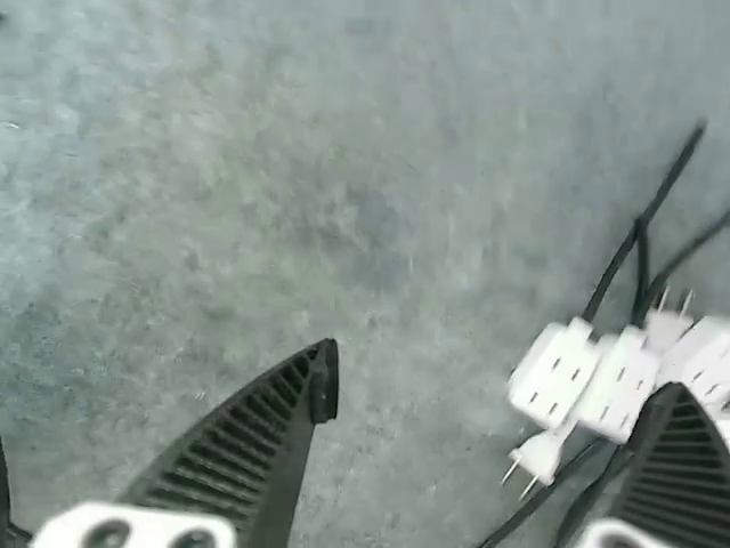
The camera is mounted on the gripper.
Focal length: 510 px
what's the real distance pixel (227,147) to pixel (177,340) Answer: 10.4 cm
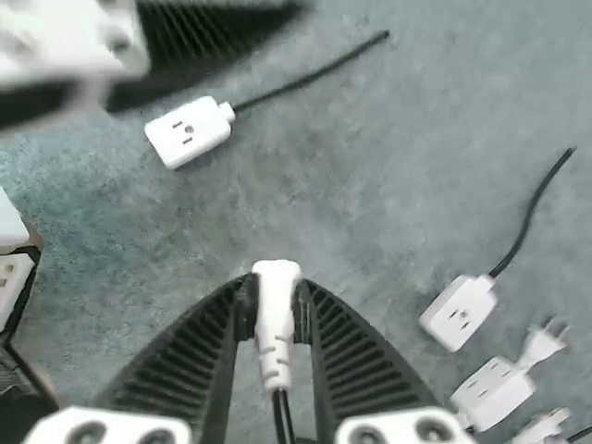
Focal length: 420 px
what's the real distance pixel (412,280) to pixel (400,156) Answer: 9.2 cm
